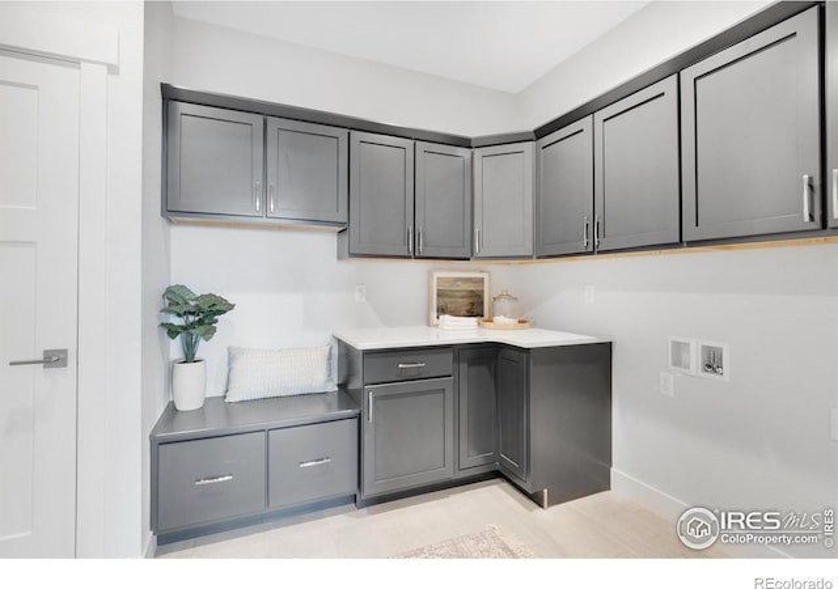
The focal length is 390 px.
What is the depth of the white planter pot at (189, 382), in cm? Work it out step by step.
Edge pixels: (189, 361), (189, 411)
True span ≈ 26.9 cm
Span in the image = 411 - 361 = 50 px
Depth = focal length × true span / span in the image = 390 × 26.9 / 50 = 209.8 cm
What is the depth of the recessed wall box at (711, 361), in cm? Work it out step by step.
Edge pixels: (712, 342), (712, 377)
True span ≈ 17.5 cm
Span in the image = 377 - 342 = 35 px
Depth = focal length × true span / span in the image = 390 × 17.5 / 35 = 195.0 cm
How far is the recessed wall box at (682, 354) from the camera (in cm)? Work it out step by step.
Edge pixels: (684, 338), (684, 372)
True span ≈ 17.9 cm
Span in the image = 372 - 338 = 34 px
Depth = focal length × true span / span in the image = 390 × 17.9 / 34 = 205.3 cm
